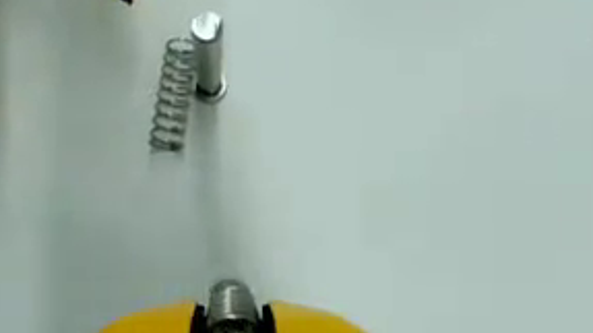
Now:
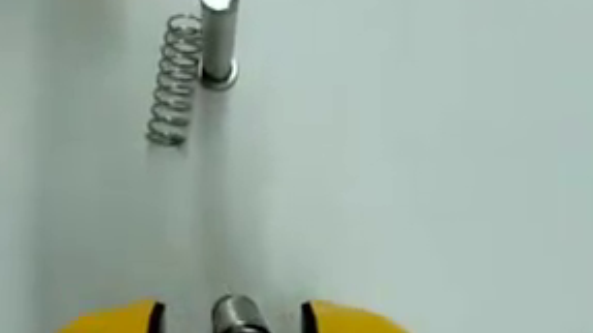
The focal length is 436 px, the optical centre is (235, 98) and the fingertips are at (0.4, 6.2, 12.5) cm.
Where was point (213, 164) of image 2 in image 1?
[208, 168]
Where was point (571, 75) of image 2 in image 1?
[540, 86]
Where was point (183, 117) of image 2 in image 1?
[180, 126]
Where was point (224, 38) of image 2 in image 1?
[212, 61]
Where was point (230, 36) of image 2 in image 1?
[217, 60]
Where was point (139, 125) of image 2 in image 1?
[143, 133]
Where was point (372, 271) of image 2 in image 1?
[346, 273]
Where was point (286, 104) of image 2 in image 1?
[269, 115]
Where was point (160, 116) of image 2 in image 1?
[160, 126]
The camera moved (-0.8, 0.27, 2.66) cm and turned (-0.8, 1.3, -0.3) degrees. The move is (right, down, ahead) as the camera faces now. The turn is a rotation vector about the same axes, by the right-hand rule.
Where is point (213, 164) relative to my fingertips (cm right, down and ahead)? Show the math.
Same point in image 1: (208, 168)
Lens distortion: small
Corrected for the turn = (208, 168) rotated by (0.8, -1.3, 0.3) degrees = (198, 162)
Shift in x = 198 - 213 = -15 px
Pixels from centre = 198 - 235 = -37 px
Depth = (focal length * move right - pixels from centre * move ahead) / shift = (436 * (-0.8) - (-37) * 2.66) / (-15) = (-348.8 - (-98.42)) / (-15) = -250.38 / (-15) = 16.7 cm
Right of the camera = (x - centre x) * depth / focal length = (213 - 235) * 16.7 / 436 = -0.8 cm
Down from the camera = (y - centre y) * depth / focal length = (164 - 98) * 16.7 / 436 = 2.5 cm
From the fingertips = (right, down, depth) - fingertips = (-0.8, 2.5, 16.7) - (0.4, 6.2, 12.5) = (-1.2, -3.7, 4.2) cm
If I closed now, would that point be between the fingertips? no
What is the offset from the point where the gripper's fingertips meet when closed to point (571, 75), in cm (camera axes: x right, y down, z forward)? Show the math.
Same point in image 1: (540, 86)
Lens distortion: too large to triangulate
Depth ~ 19.1 cm
Right of the camera ~ 18.8 cm
Down from the camera ~ -1.3 cm
From the fingertips = (right, down, depth) - fingertips = (18.8, -1.3, 19.1) - (0.4, 6.2, 12.5) = (18.4, -7.5, 6.6) cm
If I closed now, would that point be between the fingertips? no
